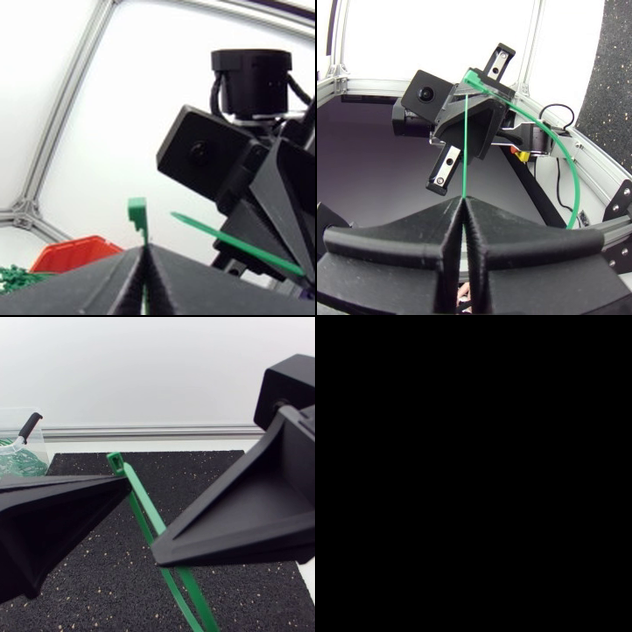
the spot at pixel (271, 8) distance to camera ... 76.9cm.
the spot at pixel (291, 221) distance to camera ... 13.1cm.
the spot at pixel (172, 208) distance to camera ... 84.9cm.
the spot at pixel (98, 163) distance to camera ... 92.9cm.
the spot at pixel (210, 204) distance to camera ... 81.6cm.
